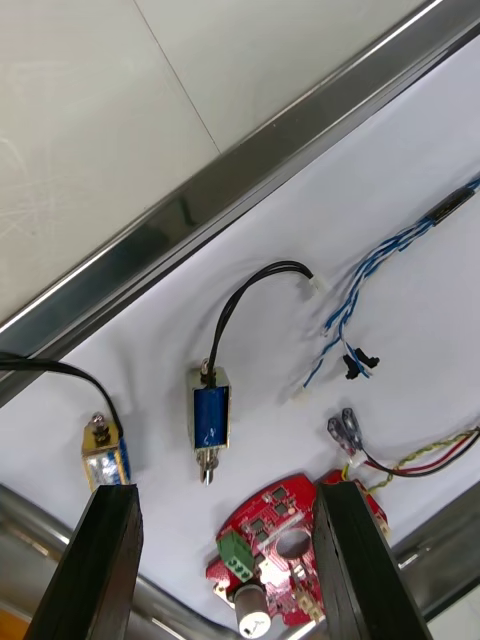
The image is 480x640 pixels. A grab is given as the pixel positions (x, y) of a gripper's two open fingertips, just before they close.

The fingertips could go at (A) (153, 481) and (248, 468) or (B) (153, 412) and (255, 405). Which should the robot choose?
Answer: B

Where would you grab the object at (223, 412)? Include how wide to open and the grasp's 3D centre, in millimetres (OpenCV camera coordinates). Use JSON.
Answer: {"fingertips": [[160, 418], [249, 409]], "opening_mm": 37, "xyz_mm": [-10, 42, 162]}

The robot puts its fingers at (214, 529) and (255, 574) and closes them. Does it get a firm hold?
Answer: No

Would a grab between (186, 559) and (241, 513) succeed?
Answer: No

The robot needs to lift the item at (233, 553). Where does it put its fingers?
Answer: [[213, 574], [259, 533]]

